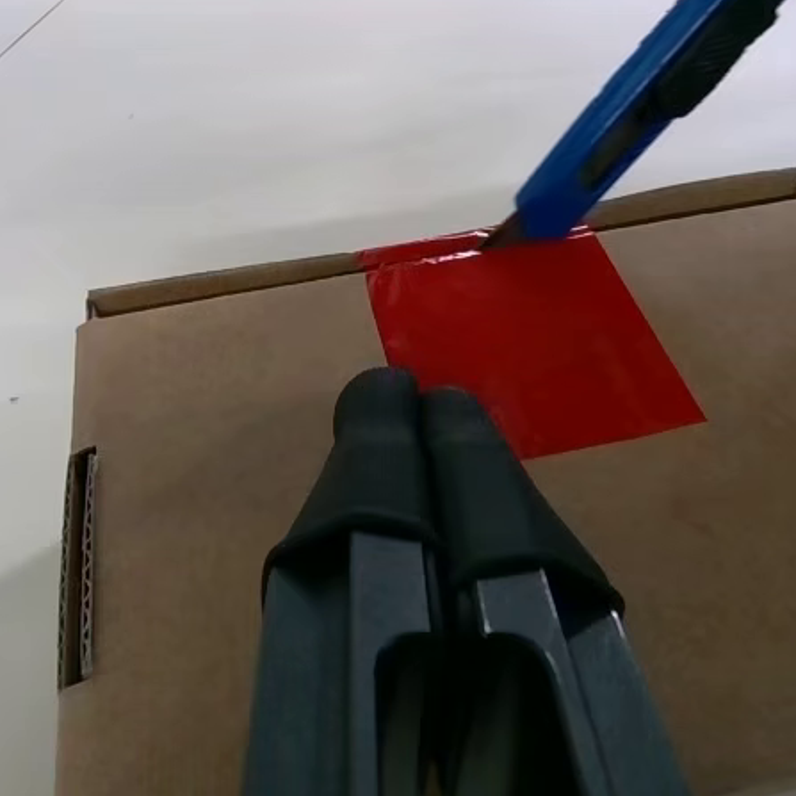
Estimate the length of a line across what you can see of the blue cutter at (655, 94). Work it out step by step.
Real span ≈ 1.5 cm
Edge pixels: (623, 66), (681, 116)
Span in the image = √((681 - 623)² + (116 - 66)²) = 77 px
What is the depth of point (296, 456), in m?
0.111
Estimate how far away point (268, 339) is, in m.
0.128
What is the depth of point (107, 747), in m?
0.087
